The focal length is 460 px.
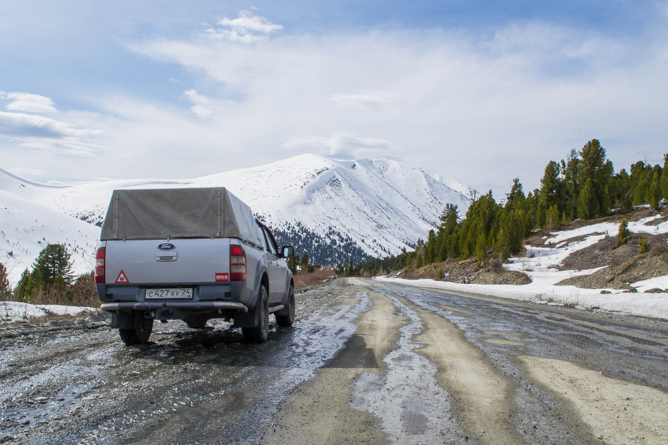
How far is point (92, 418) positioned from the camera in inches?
140

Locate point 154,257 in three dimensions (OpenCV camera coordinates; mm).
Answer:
(-2387, 466, 6233)

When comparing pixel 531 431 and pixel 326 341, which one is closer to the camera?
pixel 531 431

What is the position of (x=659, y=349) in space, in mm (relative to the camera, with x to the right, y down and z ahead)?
(4939, 1931, 6810)

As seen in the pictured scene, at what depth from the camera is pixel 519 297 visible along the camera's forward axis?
73.9ft

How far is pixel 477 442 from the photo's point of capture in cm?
308

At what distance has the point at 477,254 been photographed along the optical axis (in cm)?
5321

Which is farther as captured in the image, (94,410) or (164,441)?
(94,410)

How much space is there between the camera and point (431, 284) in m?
44.9

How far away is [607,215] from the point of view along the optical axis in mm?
52314

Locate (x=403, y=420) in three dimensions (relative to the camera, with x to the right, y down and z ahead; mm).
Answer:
(540, 1521, 3538)

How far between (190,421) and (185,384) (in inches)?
44.6

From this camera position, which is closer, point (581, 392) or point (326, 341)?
point (581, 392)

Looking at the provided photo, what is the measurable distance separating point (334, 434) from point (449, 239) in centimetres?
7111

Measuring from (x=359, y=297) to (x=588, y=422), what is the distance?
53.6 feet

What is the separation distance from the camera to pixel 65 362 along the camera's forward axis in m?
5.47

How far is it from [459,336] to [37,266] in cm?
4192

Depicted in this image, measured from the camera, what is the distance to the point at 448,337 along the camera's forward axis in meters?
7.71

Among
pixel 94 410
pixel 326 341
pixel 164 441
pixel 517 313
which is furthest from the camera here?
pixel 517 313

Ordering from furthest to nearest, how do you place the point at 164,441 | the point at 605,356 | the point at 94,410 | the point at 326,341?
the point at 326,341, the point at 605,356, the point at 94,410, the point at 164,441

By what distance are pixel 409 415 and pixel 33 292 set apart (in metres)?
12.7

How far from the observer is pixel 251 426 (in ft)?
11.2

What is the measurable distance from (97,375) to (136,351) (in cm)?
141
